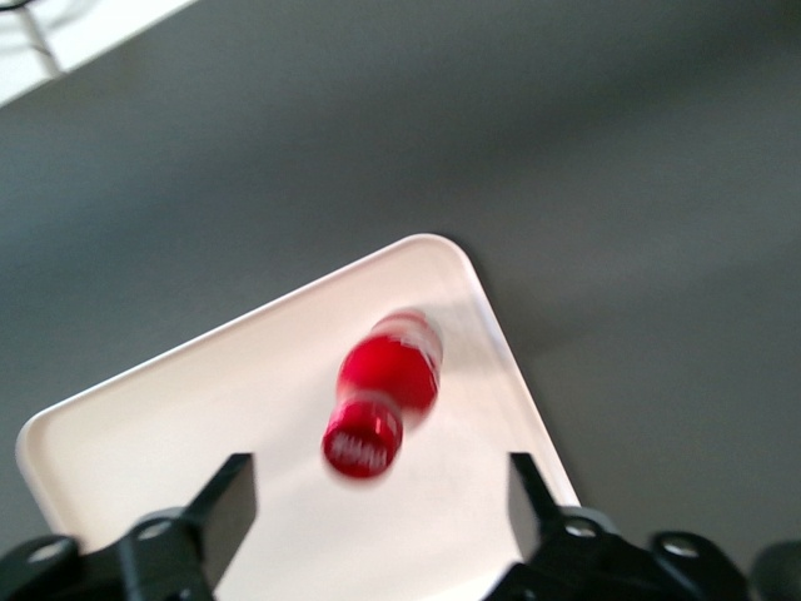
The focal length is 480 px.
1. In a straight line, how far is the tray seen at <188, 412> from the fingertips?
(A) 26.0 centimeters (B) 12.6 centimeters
(A)
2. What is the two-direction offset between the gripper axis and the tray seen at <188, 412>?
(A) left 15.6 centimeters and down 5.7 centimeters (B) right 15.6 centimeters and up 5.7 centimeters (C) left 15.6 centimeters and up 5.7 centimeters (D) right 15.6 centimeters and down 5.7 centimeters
(A)
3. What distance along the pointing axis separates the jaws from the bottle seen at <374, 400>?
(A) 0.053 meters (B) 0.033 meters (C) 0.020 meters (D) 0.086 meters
(A)
